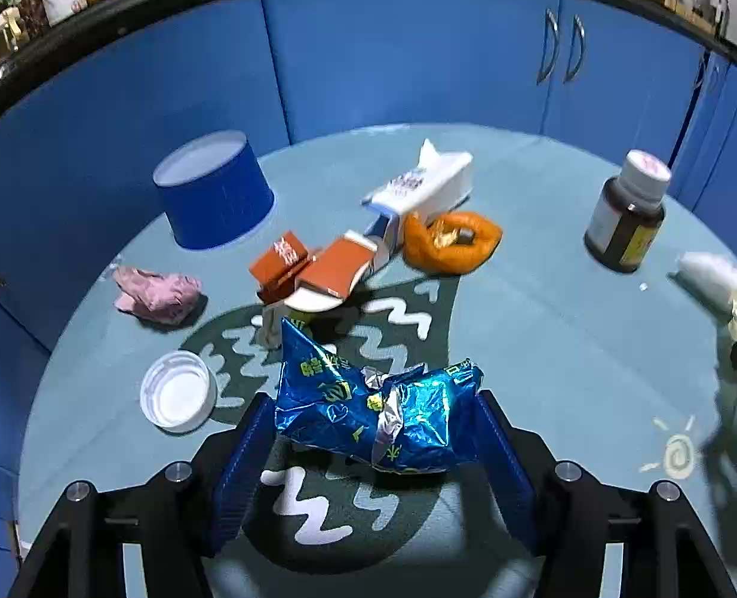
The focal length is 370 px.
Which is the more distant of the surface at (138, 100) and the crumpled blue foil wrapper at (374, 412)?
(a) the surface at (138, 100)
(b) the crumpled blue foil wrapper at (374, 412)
(a)
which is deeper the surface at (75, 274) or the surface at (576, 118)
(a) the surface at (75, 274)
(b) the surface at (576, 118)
(b)
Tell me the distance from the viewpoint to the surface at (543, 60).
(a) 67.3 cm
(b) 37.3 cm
(b)
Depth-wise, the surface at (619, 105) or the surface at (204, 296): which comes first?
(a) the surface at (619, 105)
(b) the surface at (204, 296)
(b)
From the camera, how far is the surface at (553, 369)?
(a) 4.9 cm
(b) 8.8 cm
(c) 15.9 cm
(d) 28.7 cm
(c)
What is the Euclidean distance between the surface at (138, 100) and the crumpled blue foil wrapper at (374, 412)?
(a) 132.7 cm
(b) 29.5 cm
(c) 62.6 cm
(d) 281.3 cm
(b)
